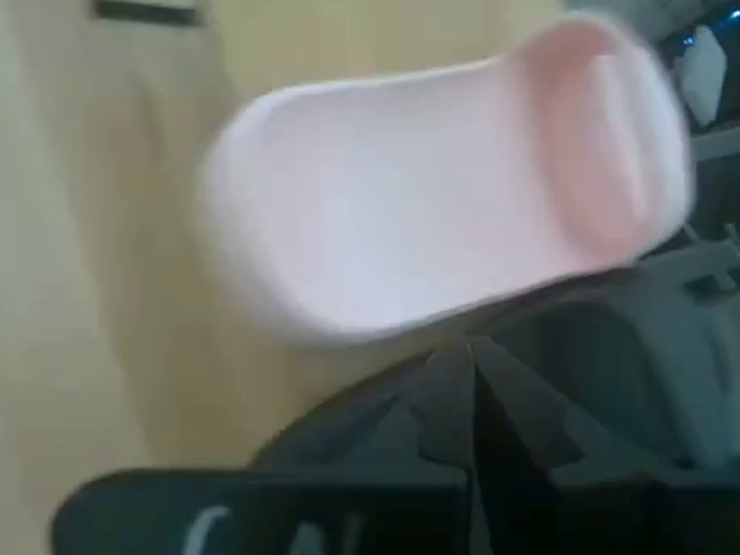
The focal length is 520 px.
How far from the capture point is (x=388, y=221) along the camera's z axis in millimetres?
167

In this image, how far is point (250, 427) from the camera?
0.304 meters

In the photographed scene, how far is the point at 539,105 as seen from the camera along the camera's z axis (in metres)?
0.209

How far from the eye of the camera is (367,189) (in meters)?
0.165

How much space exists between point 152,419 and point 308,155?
0.189 meters

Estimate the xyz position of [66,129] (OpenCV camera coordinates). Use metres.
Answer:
(-0.154, -0.076, 0.286)

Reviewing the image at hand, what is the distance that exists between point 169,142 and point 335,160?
186 mm

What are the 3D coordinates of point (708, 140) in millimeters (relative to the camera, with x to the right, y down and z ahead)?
(642, -260, 930)

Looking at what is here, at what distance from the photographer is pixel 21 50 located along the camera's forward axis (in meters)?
0.282

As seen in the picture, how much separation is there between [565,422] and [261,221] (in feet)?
0.332

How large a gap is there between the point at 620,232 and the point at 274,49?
0.865 ft

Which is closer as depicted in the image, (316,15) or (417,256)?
(417,256)

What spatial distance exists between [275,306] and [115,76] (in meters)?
0.228

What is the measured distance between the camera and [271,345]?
1.047 feet

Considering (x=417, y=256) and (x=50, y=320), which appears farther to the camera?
(x=50, y=320)

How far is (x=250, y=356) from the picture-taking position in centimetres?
31.2

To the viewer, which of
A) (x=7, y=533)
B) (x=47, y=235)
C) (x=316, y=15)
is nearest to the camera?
(x=7, y=533)

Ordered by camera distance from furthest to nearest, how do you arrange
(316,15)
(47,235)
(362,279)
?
(316,15)
(47,235)
(362,279)

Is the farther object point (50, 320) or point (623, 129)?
point (50, 320)

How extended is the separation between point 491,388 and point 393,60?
1.229 feet

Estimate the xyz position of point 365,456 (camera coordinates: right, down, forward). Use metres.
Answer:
(0.000, 0.021, 0.061)

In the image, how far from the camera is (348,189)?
0.529 ft

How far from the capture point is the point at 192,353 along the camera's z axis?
11.65 inches
